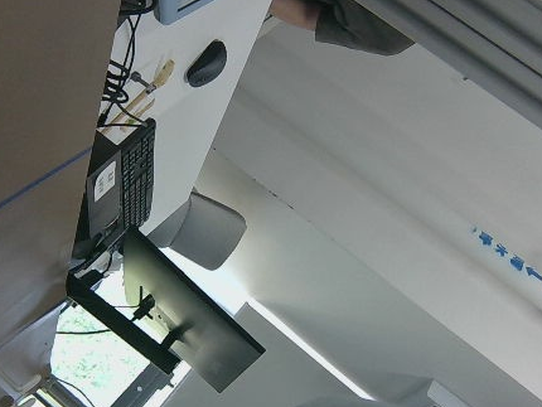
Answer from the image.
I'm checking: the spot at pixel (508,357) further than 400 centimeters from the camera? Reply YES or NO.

NO

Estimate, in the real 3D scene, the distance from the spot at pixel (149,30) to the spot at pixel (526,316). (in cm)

207.7 centimeters

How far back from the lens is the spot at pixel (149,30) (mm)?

913 millimeters

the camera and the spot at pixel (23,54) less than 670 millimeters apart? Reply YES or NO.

YES

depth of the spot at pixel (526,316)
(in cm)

243.1 centimeters

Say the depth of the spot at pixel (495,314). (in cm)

239.4 centimeters

